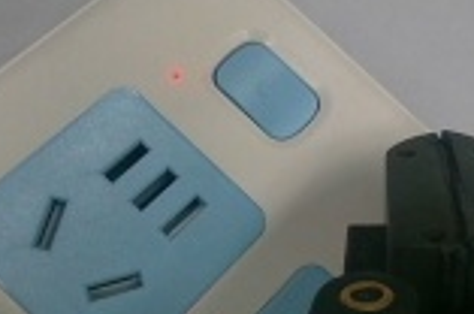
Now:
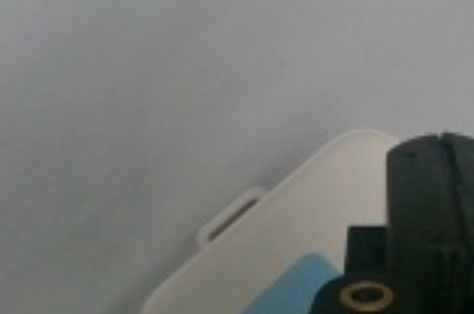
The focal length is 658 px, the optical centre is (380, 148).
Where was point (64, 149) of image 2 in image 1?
out of view
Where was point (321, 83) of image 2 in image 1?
out of view
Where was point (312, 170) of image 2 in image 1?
out of view
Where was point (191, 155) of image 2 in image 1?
out of view
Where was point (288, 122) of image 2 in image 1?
out of view
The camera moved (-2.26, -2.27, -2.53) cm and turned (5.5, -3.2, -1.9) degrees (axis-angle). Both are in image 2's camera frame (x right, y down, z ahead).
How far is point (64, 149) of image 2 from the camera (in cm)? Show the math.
Match in image 1: out of view, so can't triangulate
Estimated depth ≈ 16.7 cm
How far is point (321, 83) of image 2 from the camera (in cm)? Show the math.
Match in image 1: out of view, so can't triangulate
Estimated depth ≈ 18.6 cm
